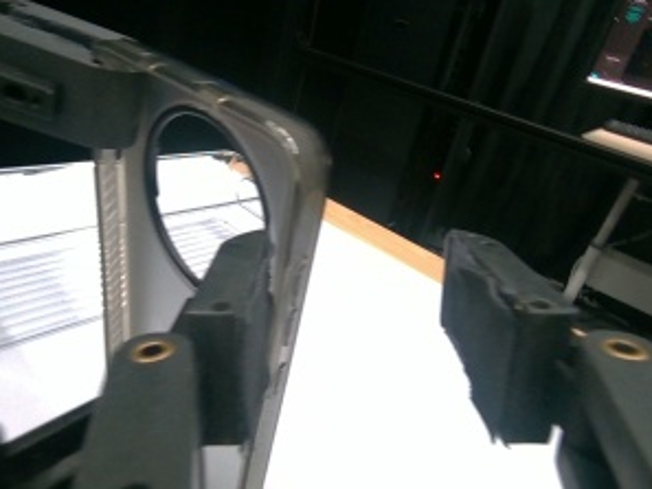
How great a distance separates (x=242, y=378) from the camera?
73 millimetres

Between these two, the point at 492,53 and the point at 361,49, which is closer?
the point at 492,53

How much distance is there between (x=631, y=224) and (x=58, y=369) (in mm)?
1905

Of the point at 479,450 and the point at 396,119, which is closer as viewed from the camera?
the point at 479,450

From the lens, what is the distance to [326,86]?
157.6 cm

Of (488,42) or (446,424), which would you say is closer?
(446,424)

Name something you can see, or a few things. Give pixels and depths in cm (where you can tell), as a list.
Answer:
- tray (16, 262)
- case (290, 196): 10.9 cm

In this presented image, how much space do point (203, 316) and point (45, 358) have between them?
26.6 cm

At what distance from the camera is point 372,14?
151.4cm

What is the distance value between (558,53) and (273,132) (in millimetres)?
2073

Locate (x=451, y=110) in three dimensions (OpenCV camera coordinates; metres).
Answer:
(0.302, -0.324, 1.155)

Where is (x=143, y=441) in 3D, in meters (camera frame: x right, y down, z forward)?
(-0.019, 0.020, 0.049)

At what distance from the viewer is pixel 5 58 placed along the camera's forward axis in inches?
4.59

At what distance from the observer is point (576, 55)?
1.80 meters

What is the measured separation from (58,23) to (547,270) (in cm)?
219.6

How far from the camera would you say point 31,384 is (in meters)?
0.26

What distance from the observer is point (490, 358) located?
0.08 meters

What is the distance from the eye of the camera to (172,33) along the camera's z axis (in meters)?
1.17
